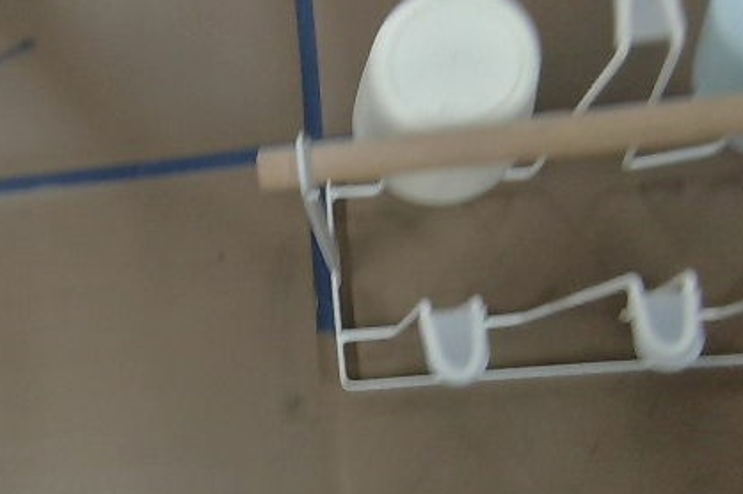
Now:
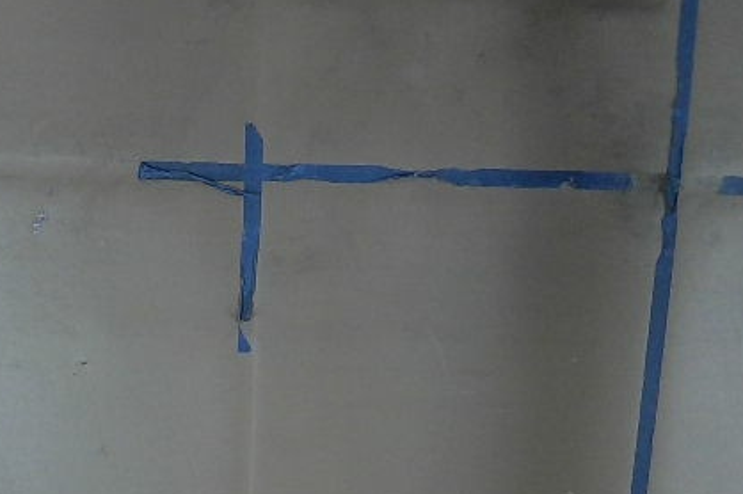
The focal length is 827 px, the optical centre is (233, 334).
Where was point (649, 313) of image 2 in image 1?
out of view
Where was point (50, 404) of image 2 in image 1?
out of view
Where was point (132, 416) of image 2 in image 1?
out of view
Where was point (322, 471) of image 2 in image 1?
out of view
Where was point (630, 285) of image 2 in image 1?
out of view
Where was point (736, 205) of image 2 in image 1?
out of view
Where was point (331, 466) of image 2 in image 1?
out of view
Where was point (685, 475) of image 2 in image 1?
out of view
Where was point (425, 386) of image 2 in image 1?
out of view
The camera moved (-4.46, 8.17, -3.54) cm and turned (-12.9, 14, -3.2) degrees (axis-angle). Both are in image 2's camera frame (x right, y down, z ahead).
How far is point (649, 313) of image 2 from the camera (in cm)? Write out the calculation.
In image 1: out of view, so can't triangulate
Depth ~ 48.0 cm
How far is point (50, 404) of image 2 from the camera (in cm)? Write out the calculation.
In image 1: out of view, so can't triangulate
Depth ~ 47.8 cm
